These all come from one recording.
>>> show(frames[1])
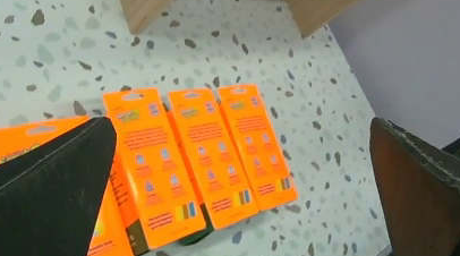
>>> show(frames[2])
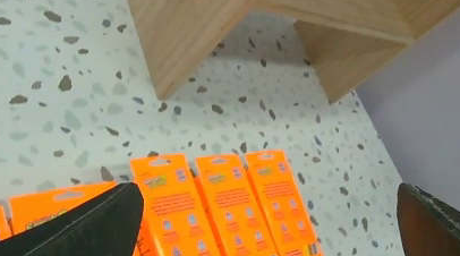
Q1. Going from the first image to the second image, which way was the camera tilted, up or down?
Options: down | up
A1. up

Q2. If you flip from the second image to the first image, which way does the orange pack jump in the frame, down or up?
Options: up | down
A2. up

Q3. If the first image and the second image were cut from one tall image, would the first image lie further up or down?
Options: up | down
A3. down

